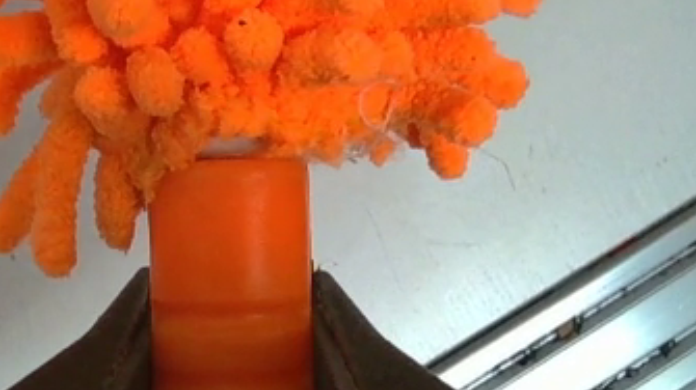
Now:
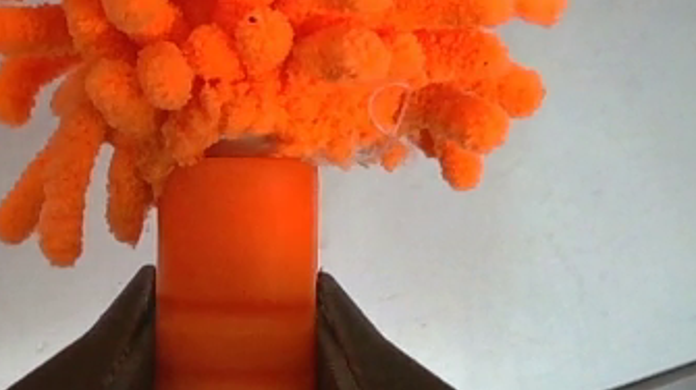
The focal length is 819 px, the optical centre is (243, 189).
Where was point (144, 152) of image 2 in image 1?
moved
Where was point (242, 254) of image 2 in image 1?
moved
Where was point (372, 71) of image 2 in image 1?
moved
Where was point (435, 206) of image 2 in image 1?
hidden
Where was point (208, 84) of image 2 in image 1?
moved
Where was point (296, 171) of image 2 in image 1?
moved
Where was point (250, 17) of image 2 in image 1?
moved
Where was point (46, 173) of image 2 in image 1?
moved
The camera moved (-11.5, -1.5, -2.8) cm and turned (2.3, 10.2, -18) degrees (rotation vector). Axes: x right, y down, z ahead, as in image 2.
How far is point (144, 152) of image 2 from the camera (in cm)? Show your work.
Match in image 1: it moved, so can't triangulate
Depth by eye ≈ 12.0 cm
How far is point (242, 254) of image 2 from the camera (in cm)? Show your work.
Match in image 1: it moved, so can't triangulate
Depth by eye ≈ 11.6 cm
